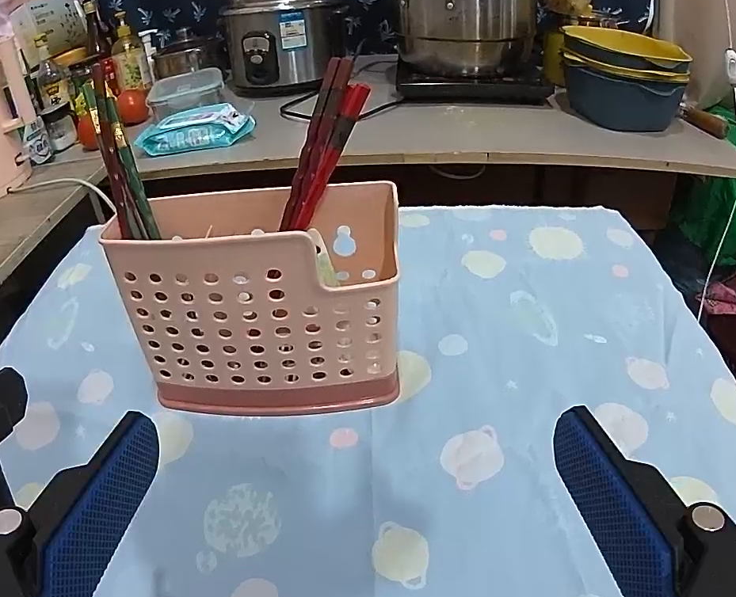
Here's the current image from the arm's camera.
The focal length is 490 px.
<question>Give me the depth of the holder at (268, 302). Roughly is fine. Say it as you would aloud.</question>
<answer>Eleven inches.</answer>
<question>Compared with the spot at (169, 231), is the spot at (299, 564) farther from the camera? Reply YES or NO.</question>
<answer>NO.</answer>
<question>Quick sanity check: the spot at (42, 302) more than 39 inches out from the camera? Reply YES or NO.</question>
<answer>NO.</answer>
